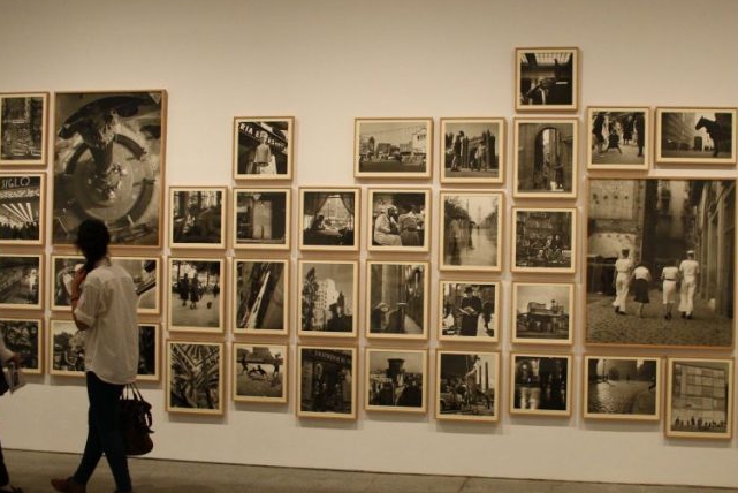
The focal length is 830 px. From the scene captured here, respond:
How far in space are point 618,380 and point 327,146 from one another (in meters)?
3.38

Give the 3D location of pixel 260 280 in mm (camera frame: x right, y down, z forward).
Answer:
(-997, 315, 7856)

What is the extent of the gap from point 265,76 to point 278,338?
2456mm

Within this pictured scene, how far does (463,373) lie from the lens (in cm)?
735

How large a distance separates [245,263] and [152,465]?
6.68 feet

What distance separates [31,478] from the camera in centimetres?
750

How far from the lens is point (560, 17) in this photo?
23.7 ft

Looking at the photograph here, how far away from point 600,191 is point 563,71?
3.64 ft

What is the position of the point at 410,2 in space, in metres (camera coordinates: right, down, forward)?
(0.39, -2.24, 7.56)

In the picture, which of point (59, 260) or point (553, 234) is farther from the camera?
point (59, 260)

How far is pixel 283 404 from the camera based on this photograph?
7.80m

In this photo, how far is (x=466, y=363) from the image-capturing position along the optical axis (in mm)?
7349

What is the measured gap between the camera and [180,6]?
26.7 feet

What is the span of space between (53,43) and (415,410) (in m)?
5.07

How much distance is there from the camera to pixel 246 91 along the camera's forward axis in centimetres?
793

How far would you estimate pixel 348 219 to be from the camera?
25.1 feet

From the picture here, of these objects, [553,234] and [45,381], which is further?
[45,381]

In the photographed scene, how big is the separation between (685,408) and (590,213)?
188 centimetres

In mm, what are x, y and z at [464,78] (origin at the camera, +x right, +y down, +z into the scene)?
(870, -1522, 7422)

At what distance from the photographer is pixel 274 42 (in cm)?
787
